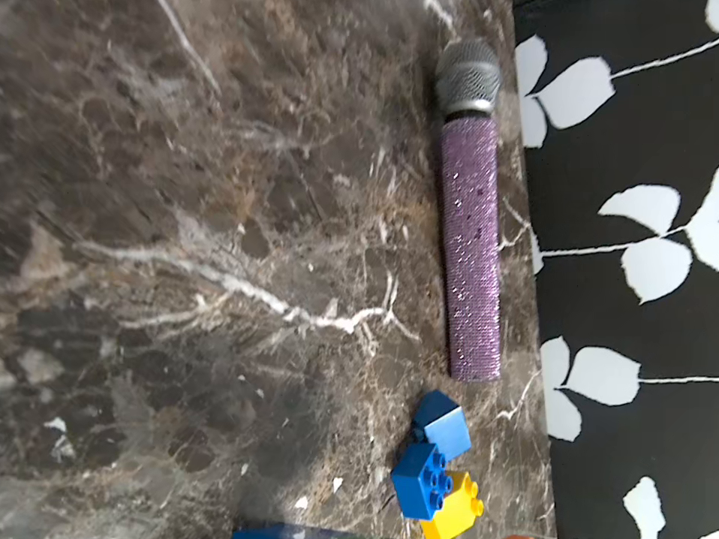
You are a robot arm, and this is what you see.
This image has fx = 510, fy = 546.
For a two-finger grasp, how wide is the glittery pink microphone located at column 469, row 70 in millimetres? approximately 40 mm
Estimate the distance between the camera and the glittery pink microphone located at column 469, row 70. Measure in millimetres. approximately 368 mm
